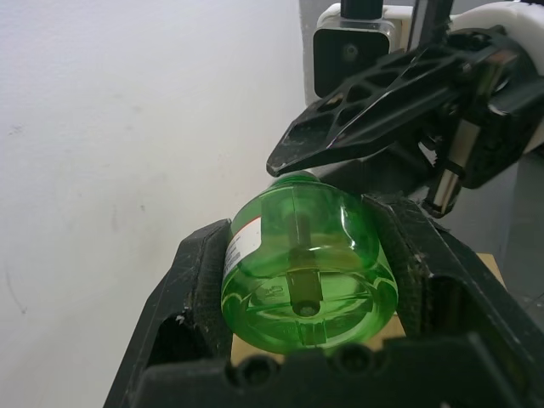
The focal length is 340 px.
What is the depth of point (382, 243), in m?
0.086
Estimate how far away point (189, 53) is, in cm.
31.1
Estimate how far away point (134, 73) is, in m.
0.250
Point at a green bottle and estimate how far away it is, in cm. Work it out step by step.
Position in the image: (308, 280)
Endpoints: (224, 275), (381, 249)
Apparent size = √((381 - 224)² + (275 - 249)²) = 159 px
Physical size ≈ 3.9 cm
Distance = focal length · physical size / apparent size = 340 · 3.9 / 159 = 8.3 cm
